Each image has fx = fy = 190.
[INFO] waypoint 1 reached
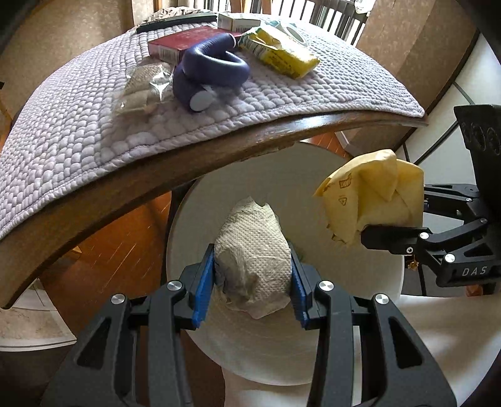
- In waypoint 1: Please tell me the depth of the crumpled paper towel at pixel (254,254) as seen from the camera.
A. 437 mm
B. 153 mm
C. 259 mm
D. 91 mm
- D. 91 mm
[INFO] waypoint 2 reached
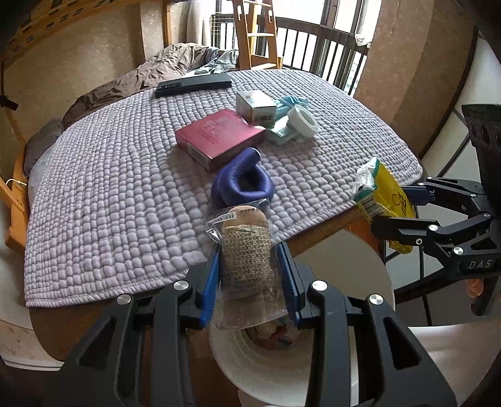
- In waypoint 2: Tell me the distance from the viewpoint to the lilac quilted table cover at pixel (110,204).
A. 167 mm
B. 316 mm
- A. 167 mm
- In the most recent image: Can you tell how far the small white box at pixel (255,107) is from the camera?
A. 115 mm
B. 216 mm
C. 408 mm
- B. 216 mm
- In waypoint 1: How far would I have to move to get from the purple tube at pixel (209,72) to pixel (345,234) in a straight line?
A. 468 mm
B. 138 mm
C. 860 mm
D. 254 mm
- B. 138 mm
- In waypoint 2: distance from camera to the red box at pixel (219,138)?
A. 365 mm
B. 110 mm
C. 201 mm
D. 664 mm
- C. 201 mm
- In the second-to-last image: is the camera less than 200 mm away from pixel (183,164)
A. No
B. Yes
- B. Yes
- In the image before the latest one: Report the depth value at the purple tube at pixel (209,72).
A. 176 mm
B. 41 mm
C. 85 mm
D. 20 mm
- C. 85 mm
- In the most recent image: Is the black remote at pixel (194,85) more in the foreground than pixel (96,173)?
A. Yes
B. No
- B. No
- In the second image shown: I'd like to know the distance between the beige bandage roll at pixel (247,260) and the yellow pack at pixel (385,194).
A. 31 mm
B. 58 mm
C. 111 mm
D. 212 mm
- C. 111 mm
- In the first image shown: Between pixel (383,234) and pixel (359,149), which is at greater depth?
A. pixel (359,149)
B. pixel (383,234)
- A. pixel (359,149)
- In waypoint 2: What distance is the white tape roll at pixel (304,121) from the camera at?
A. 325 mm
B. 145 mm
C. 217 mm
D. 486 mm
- C. 217 mm
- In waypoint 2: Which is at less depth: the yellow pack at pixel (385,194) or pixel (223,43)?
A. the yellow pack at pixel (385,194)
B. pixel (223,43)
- A. the yellow pack at pixel (385,194)
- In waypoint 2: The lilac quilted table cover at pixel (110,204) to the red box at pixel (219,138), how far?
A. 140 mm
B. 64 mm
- A. 140 mm
